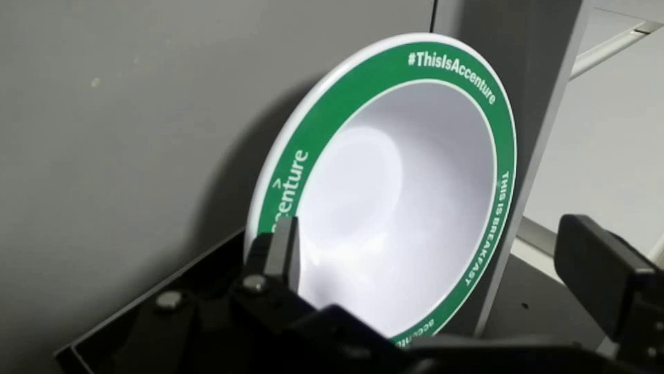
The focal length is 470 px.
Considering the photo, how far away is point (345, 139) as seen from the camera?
0.797 ft

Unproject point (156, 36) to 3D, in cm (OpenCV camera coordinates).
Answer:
(-5.8, -5.0, 15.5)

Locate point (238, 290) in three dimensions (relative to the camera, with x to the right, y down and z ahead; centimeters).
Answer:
(-2.2, 2.5, 11.4)

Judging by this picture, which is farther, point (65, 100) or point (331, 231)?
point (331, 231)

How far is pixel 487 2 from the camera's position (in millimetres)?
242

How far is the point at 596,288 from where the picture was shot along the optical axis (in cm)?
13.5

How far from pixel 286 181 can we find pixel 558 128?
0.370 m

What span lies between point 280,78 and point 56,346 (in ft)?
0.451

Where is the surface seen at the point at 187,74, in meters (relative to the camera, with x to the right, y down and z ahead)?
(-0.052, -0.041, 0.169)

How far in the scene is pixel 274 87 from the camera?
0.199 m

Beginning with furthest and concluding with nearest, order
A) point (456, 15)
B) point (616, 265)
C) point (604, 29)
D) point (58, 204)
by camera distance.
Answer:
point (604, 29) > point (456, 15) > point (58, 204) > point (616, 265)

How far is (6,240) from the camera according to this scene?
5.98 inches

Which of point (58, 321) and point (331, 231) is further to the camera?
point (331, 231)

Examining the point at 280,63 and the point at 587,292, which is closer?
the point at 587,292

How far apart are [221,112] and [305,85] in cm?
4.3

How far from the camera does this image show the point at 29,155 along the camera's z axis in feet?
0.476

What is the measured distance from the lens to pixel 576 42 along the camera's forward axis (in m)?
0.228

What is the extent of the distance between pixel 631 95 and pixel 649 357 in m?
0.534

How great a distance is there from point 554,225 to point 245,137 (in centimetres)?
24.0

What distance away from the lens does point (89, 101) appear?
0.150m

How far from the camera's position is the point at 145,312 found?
0.103 meters

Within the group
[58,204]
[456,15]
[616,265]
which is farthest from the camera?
[456,15]

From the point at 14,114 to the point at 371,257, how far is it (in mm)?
185
